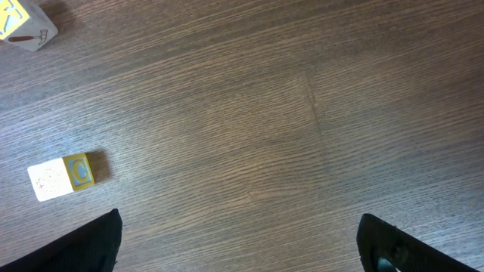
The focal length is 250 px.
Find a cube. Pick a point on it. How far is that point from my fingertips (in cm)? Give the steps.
Where the fingertips would meet: pixel (239, 225), depth: about 9.5 cm
Cube: pixel (61, 176), depth: about 19.4 cm
Ahead = object depth - fingertip depth = 19.4 - 9.5 = 9.9 cm
Right of the fingertips: about -14.2 cm
Down from the fingertips: about -0.2 cm
Total distance = sqrt(ahead^2 + right^2 + down^2) = sqrt(9.9^2 + (-14.2)^2 + (-0.2)^2) = 17.3 cm
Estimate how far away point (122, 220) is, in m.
0.225
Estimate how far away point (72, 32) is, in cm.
22.0
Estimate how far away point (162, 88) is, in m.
0.221
